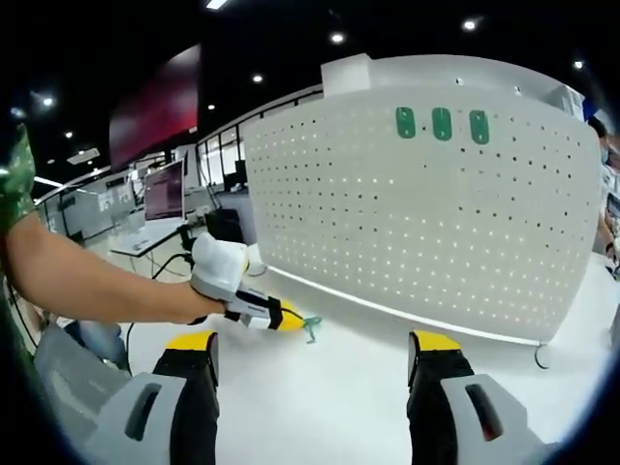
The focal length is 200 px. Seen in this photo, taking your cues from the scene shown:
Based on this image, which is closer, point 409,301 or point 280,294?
point 409,301

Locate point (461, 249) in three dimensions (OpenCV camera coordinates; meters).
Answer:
(0.208, 0.013, 0.233)

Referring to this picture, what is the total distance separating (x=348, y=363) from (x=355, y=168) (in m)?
0.29

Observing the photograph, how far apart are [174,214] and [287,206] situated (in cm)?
53.8

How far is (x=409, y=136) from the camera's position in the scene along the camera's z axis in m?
0.23

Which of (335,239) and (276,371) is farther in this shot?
(335,239)

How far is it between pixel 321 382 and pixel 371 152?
330 millimetres

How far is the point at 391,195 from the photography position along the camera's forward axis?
0.28m

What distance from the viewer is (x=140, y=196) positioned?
11.518ft

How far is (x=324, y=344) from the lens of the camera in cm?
29.4

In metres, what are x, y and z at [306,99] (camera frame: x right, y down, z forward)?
(-0.126, -2.714, 3.280)

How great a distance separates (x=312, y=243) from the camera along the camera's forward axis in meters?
0.41

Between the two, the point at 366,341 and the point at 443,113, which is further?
the point at 366,341

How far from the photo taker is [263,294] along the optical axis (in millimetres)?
315

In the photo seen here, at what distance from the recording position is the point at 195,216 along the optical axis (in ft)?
14.60

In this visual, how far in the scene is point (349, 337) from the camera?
302mm

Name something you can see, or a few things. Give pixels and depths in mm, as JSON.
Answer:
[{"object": "green hook", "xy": [309, 327], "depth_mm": 330}, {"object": "monitor", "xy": [163, 192], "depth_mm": 665}, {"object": "pegboard", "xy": [426, 213], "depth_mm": 252}]

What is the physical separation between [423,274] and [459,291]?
67mm
